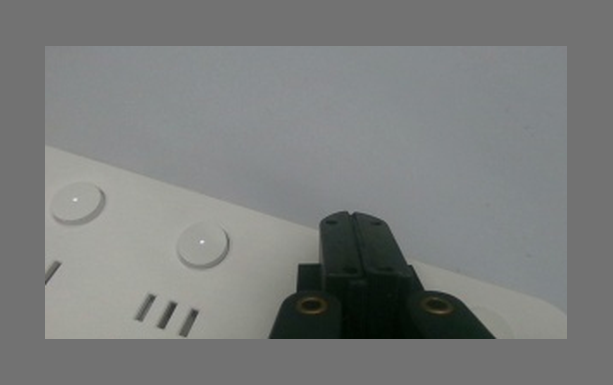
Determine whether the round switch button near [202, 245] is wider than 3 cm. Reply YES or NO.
NO
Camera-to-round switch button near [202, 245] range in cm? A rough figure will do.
11
